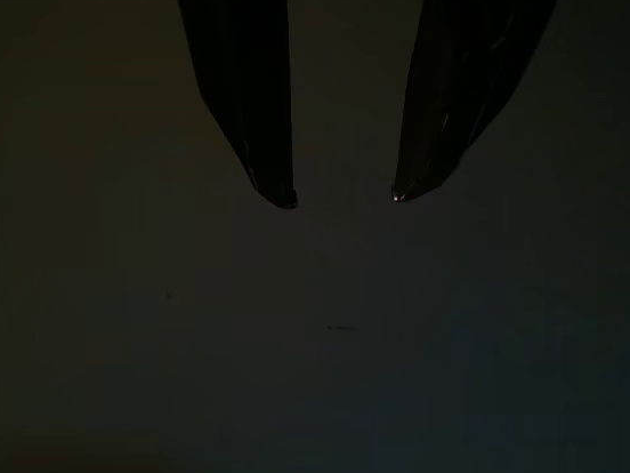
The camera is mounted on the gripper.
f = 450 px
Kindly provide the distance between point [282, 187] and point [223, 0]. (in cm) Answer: Roughly 4 cm
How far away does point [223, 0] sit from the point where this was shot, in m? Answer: Roughly 0.06 m
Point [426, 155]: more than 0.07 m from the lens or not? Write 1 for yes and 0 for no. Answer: 1
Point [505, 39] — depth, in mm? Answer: Roughly 69 mm
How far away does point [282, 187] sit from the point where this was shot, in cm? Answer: Roughly 10 cm
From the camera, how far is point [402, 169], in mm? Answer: Roughly 105 mm
